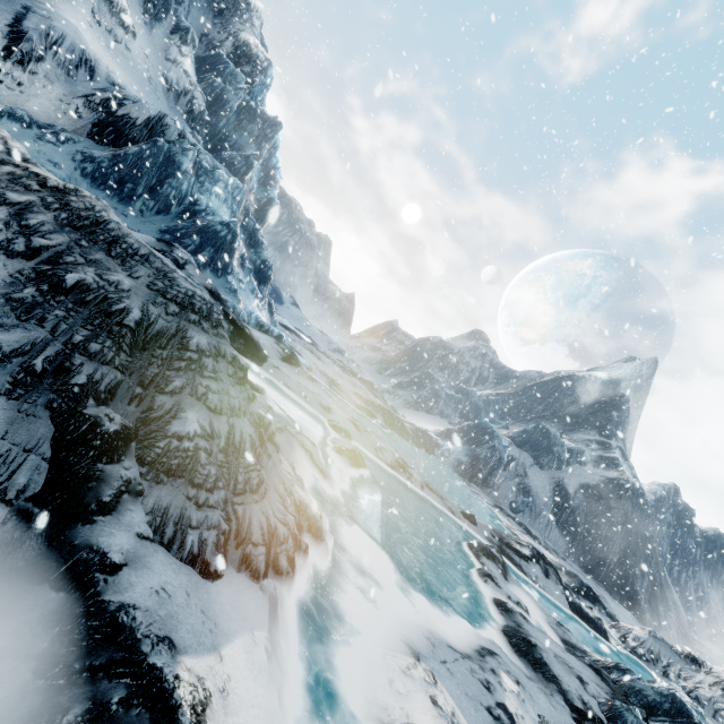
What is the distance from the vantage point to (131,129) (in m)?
14.4

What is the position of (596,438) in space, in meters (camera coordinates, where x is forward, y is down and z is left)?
(46.38, 9.78, -30.07)

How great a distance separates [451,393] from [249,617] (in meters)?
50.7

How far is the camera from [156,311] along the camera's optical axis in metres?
3.49

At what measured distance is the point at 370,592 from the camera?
4.36 meters

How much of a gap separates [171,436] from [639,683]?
8.57 m

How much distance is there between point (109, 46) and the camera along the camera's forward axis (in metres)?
19.4

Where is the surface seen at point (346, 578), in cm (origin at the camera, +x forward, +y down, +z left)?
(432, 259, 18)

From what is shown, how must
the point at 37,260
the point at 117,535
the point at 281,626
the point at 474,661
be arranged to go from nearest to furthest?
the point at 117,535 < the point at 281,626 < the point at 37,260 < the point at 474,661

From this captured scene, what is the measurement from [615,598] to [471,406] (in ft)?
86.3

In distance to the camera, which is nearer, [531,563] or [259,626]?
[259,626]

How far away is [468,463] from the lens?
3344 centimetres

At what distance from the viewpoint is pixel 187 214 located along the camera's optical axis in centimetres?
1548

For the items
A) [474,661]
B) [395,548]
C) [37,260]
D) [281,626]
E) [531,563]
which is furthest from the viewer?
[531,563]

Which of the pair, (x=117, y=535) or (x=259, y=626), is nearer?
(x=117, y=535)

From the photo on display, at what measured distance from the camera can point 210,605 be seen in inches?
95.7

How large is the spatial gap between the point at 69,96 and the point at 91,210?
1542cm

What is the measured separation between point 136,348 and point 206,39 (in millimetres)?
39518

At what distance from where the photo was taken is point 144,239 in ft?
34.6

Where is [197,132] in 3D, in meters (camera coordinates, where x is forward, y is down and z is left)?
(26.36, -16.68, 11.99)

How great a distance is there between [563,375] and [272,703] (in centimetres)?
6701

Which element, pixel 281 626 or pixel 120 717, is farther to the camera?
pixel 281 626

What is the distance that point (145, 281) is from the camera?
3.64m
